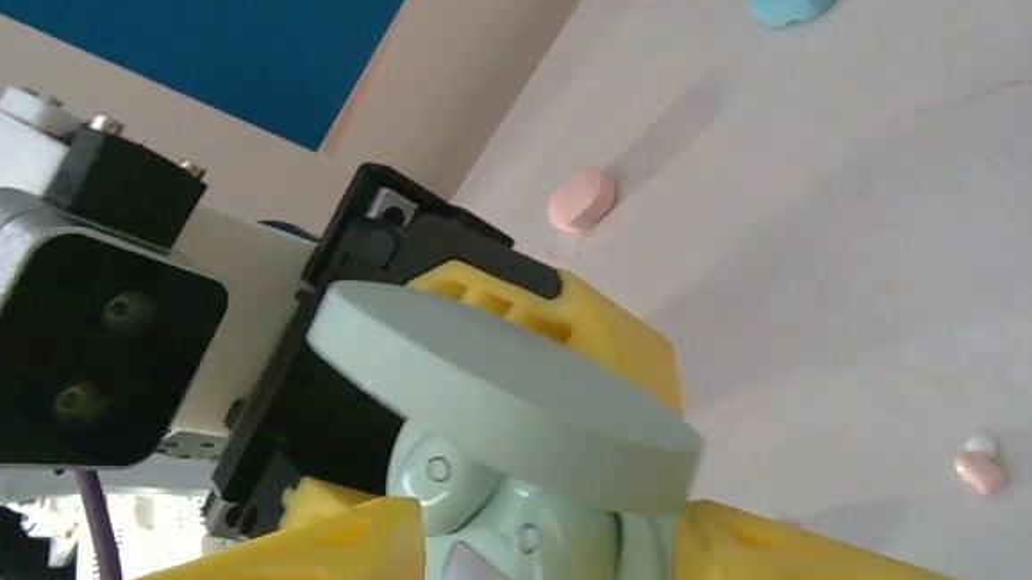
(1) In a depth map coloured red for near and blue for far, would the small pink earbud at (979, 468) be bluer than the earbuds at (572, 557)?
Solution: yes
(2) Which direction, right or left, is a sideways-moving arm going if it passes over the earbuds at (572, 557) before the small pink earbud at (979, 468)?
Solution: right
(3) If the small pink earbud at (979, 468) is going to bump into the earbuds at (572, 557) by moving sideways, it has to move which way in the picture, right or left?
Solution: left
(4) Does the small pink earbud at (979, 468) fail to be nearer the lens than the earbuds at (572, 557)?
Solution: yes
